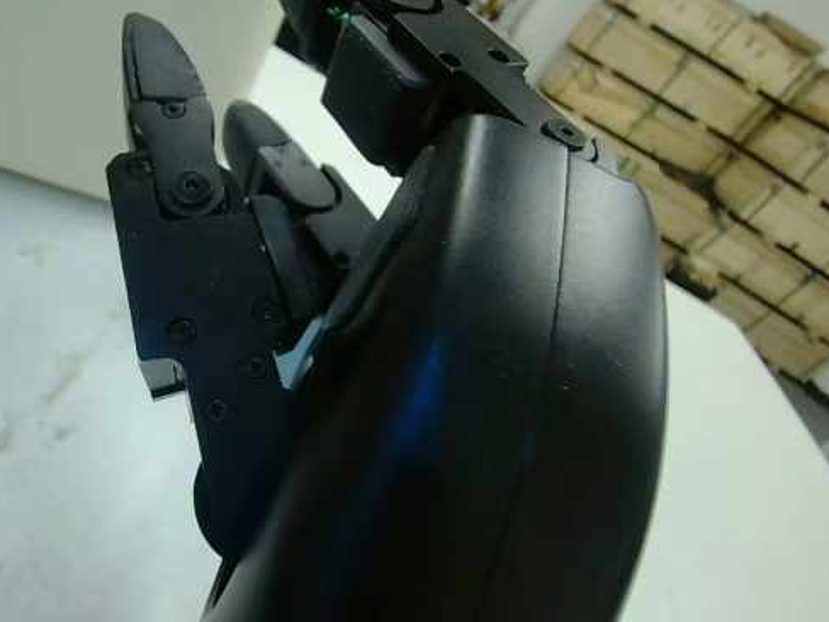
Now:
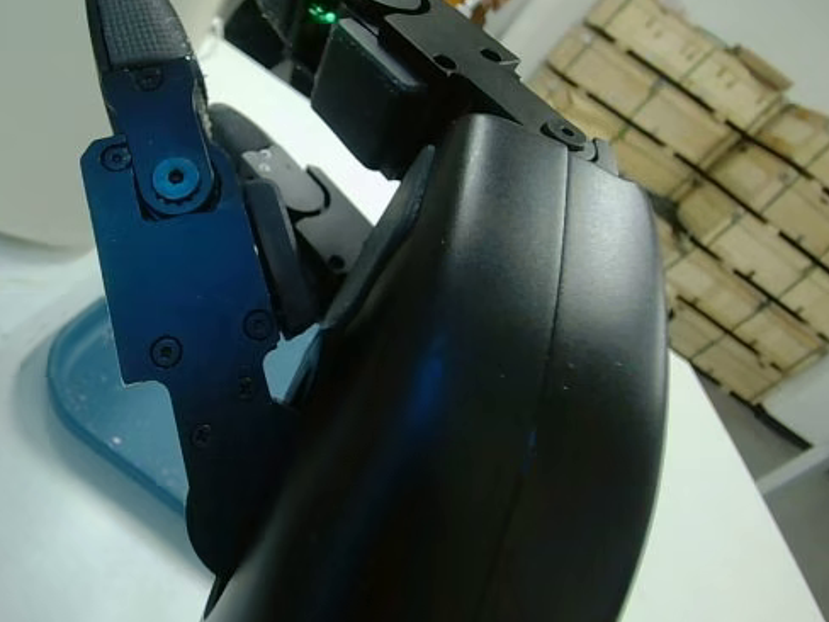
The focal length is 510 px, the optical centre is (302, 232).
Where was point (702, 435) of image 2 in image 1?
[754, 388]
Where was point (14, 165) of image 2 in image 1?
[127, 140]
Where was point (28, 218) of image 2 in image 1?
hidden
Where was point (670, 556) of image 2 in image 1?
[731, 488]
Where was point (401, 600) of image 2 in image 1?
on the gripper
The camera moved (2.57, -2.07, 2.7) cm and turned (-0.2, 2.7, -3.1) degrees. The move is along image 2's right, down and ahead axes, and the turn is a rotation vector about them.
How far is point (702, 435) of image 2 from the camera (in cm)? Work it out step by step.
Match in image 1: (754, 388)
Lens distortion: small
With the camera's turn undone = (754, 388) rotated by (0.2, -2.7, 3.1) degrees = (704, 403)
Disparity in y = 403 - 435 = -32 px
Pixels from centre = 403 - 232 = 171 px
Depth = (focal length * move down - pixels from centre * move ahead) / disparity = (510 * (-2.07) - 171 * 2.7) / (-32) = (-1055.7 - 461.7) / (-32) = -1517.4 / (-32) = 47.4 cm
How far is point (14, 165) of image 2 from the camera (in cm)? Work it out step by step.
Match in image 1: (127, 140)
Lens distortion: small
With the camera's turn undone = (127, 140) rotated by (0.2, -2.7, 3.1) degrees = (105, 126)
Disparity in x = 105 - 14 = 91 px
Pixels from centre = 105 - 302 = -197 px
Depth = (focal length * move right - pixels from centre * move ahead) / disparity = (510 * 2.57 - (-197) * 2.7) / 91 = (1310.7 - (-531.9)) / 91 = 1842.6 / 91 = 20.2 cm
